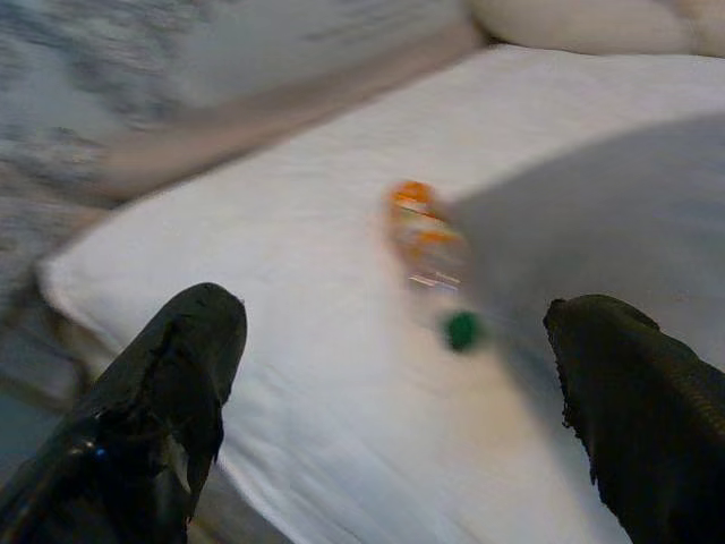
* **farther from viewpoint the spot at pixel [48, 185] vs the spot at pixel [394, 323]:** The spot at pixel [48, 185]
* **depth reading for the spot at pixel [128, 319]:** 42 cm
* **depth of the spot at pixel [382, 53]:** 87 cm
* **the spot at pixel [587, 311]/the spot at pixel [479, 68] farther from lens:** The spot at pixel [479, 68]
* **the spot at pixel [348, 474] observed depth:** 30 cm
